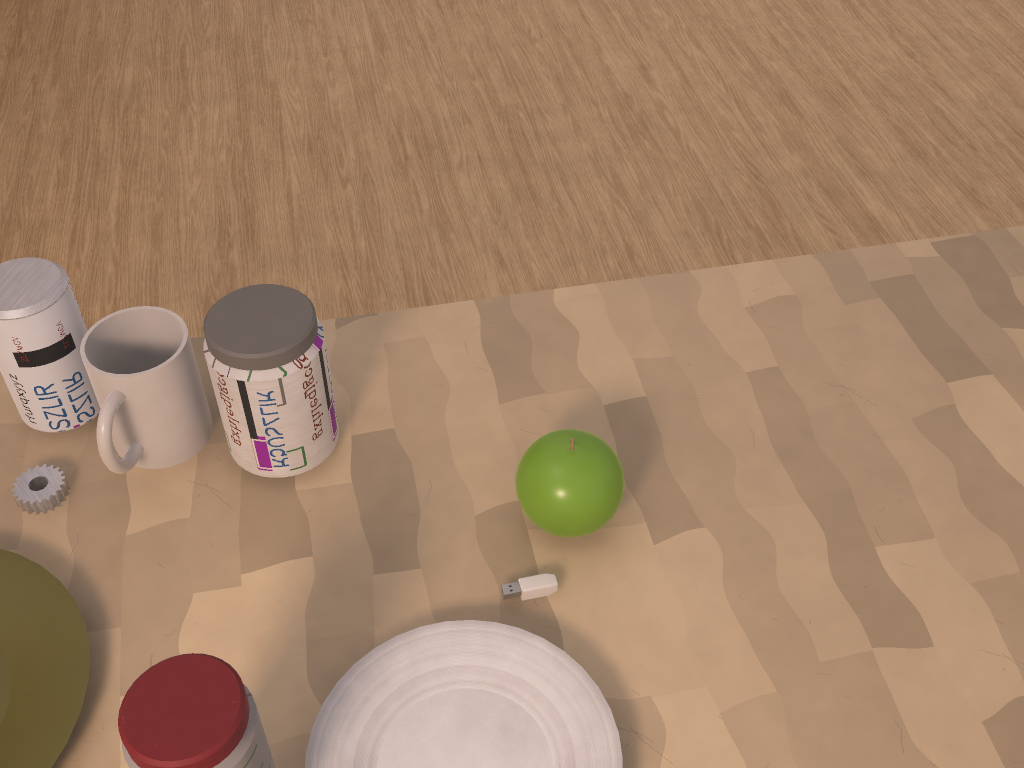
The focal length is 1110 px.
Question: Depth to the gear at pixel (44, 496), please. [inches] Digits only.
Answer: 30.6

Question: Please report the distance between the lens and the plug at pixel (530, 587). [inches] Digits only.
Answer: 28.5

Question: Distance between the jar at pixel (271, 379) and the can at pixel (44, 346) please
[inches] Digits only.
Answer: 6.9

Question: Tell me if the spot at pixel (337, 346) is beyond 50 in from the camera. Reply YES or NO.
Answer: NO

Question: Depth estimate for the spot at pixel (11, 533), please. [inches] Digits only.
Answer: 30.3

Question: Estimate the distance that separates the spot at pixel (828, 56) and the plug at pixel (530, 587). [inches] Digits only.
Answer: 99.8

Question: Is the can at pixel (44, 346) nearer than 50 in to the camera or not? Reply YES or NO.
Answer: YES

